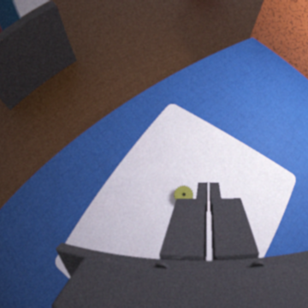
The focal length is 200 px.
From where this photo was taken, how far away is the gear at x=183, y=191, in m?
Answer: The gear at x=183, y=191 sits about 0.428 metres away.
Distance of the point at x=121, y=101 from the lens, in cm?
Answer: Estimated at 143.4 centimetres.
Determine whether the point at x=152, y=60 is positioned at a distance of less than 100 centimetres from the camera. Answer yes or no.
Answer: no
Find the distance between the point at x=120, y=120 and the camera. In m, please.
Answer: Estimated at 0.536 metres.
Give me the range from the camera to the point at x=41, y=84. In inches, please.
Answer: Estimated at 64.0 inches.
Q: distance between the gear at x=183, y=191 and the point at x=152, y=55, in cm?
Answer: Somewhere around 155.1 centimetres.
